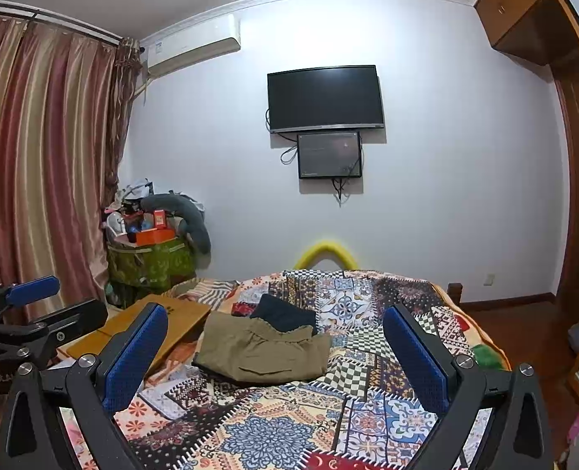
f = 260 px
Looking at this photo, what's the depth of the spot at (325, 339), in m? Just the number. 0.59
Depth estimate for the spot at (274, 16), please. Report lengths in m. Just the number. 1.45
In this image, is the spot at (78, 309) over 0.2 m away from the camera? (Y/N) N
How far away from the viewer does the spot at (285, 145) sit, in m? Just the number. 1.66
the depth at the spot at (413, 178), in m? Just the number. 1.52
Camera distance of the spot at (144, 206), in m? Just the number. 1.74
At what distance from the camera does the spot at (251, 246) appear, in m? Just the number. 1.86
